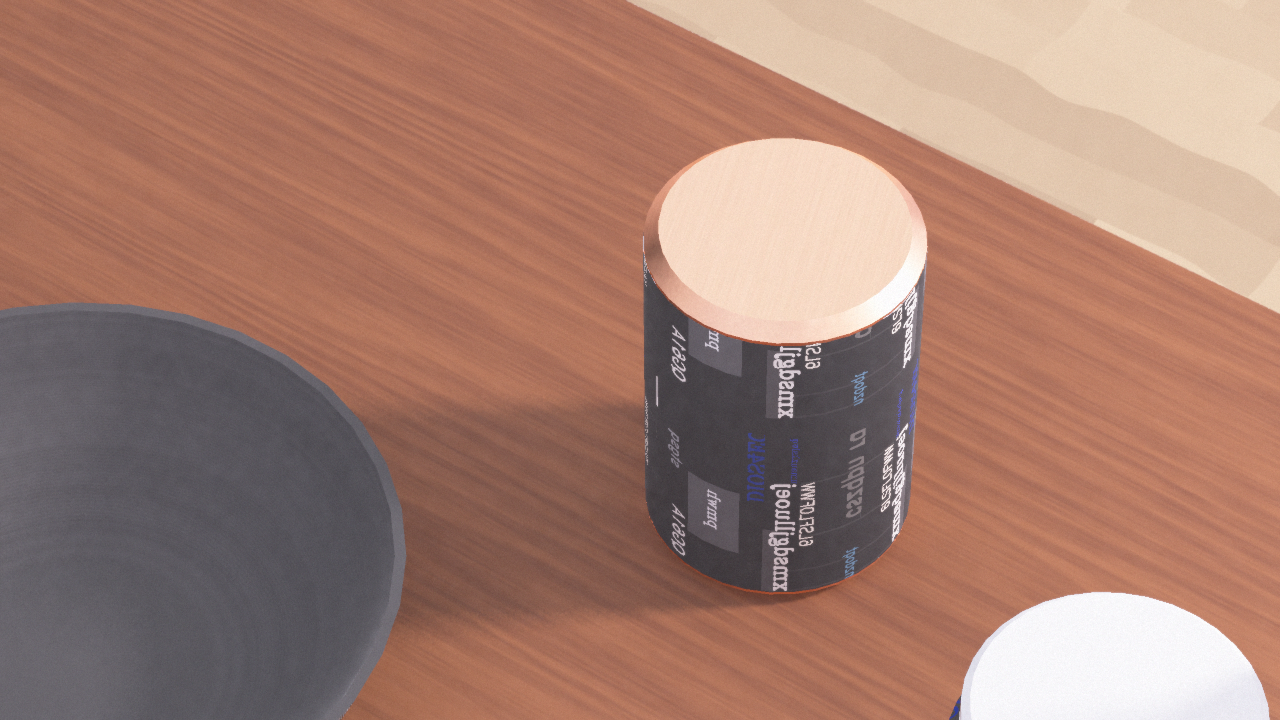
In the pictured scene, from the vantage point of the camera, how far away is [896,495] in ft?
3.46

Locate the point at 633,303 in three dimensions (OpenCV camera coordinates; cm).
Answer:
(-0.2, -1.7, 113.7)

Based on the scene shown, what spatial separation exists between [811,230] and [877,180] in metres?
0.03

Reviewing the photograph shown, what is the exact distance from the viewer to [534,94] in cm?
119.7

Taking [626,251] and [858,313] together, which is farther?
[626,251]

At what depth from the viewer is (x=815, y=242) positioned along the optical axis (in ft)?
3.28

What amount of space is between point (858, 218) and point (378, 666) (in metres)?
0.18

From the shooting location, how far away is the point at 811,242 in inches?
39.41

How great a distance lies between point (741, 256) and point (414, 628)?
145mm

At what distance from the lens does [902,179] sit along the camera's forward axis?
3.841 feet

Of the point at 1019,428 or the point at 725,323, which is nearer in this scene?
the point at 725,323

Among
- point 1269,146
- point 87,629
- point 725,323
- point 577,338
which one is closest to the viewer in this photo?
point 725,323

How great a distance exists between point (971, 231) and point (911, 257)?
0.16 metres

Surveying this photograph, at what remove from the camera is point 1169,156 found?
2229 millimetres

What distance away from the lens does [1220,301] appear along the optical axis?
1136 mm

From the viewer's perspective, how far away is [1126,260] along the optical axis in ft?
3.77

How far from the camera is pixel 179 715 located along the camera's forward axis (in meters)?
1.03

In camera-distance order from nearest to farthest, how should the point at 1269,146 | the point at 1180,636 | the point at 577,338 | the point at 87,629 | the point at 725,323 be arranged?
the point at 1180,636 → the point at 725,323 → the point at 87,629 → the point at 577,338 → the point at 1269,146

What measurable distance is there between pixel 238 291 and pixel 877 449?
21.8 cm

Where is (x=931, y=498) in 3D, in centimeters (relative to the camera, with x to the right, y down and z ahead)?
(8.2, 3.9, 108.6)

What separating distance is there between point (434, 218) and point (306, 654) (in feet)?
0.59

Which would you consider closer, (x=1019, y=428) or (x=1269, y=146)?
(x=1019, y=428)

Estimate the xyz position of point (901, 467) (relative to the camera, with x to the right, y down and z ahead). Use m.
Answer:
(0.071, 0.029, 1.049)
